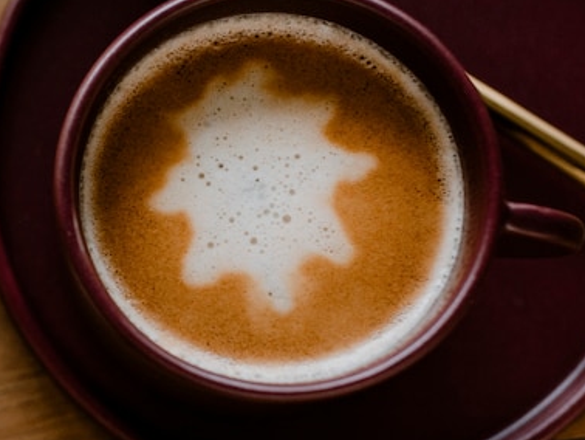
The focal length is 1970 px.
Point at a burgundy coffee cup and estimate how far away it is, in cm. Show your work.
Position in the image: (440, 84)
Opposite edges: (54, 168), (579, 223)
Apparent size = √((579 - 54)² + (223 - 168)²) = 528 px
Real size ≈ 11.0 cm
Distance = focal length × real size / apparent size = 1970 × 11.0 / 528 = 41.0 cm
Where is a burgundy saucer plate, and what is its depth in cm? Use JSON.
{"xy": [496, 28], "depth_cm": 44.9}
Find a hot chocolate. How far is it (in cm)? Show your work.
Position in the image: (273, 197)
Opposite edges: (93, 129), (452, 268)
Apparent size = √((452 - 93)² + (268 - 129)²) = 385 px
Real size ≈ 8.3 cm
Distance = focal length × real size / apparent size = 1970 × 8.3 / 385 = 42.5 cm
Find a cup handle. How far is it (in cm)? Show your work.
Position in the image: (539, 233)
Opposite edges: (500, 231), (584, 234)
Apparent size = √((584 - 500)² + (234 - 231)²) = 84 px
Real size ≈ 1.8 cm
Distance = focal length × real size / apparent size = 1970 × 1.8 / 84 = 42.2 cm
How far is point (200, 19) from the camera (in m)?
0.421
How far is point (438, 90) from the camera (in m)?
0.422
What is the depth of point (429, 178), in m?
0.432
